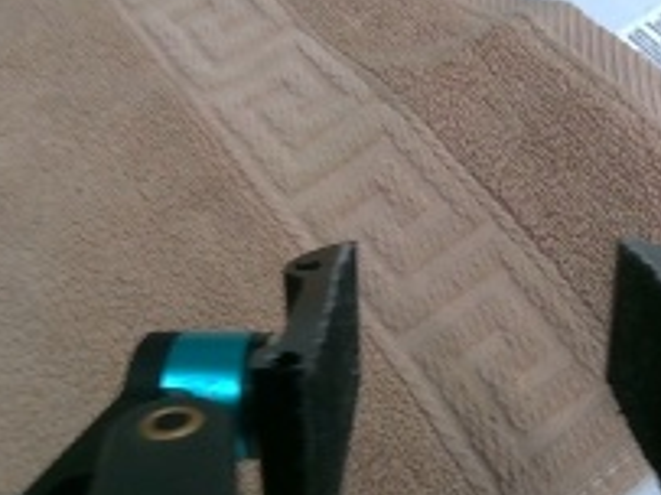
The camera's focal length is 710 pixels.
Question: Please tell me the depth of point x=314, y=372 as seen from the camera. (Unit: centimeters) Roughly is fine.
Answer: about 8 centimeters

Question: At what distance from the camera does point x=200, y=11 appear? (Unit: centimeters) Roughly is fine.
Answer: about 23 centimeters

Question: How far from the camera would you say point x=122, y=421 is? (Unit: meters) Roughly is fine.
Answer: about 0.07 meters

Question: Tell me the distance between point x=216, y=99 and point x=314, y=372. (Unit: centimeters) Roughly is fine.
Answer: about 15 centimeters

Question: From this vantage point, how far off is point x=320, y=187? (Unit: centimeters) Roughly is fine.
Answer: about 19 centimeters

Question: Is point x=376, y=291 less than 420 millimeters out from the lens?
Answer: yes

